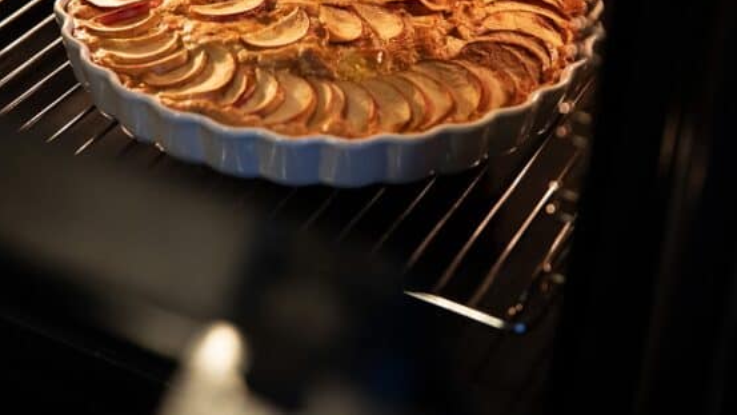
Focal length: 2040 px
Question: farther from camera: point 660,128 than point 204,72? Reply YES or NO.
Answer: NO.

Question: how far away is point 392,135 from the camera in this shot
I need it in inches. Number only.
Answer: 39.4

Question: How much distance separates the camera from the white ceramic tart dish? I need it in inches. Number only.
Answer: 43.0

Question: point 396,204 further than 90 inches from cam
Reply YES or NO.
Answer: NO.

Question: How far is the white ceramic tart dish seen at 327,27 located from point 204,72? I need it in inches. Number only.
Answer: 3.0

